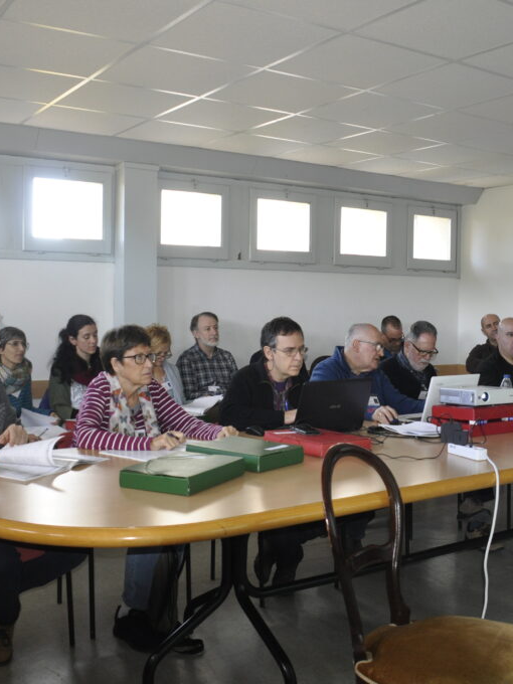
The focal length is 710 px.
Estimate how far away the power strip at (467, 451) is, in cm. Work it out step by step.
Edge pixels: (446, 449), (487, 455)
Physical size ≈ 15.7 cm
Size in pixels = √((487 − 446)² + (455 − 449)²) = 41 px
Depth = focal length × physical size / size in pixels = 710 × 15.7 / 41 = 271.9 cm
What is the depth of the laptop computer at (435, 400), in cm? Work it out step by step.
Edge pixels: (419, 417), (479, 375)
Physical size ≈ 34.5 cm
Size in pixels = √((479 − 419)² + (417 − 375)²) = 73 px
Depth = focal length × physical size / size in pixels = 710 × 34.5 / 73 = 335.5 cm
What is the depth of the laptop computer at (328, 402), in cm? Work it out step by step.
Edge pixels: (297, 407), (368, 407)
Physical size ≈ 31.0 cm
Size in pixels = 368 − 297 = 71 px
Depth = focal length × physical size / size in pixels = 710 × 31.0 / 71 = 310.0 cm
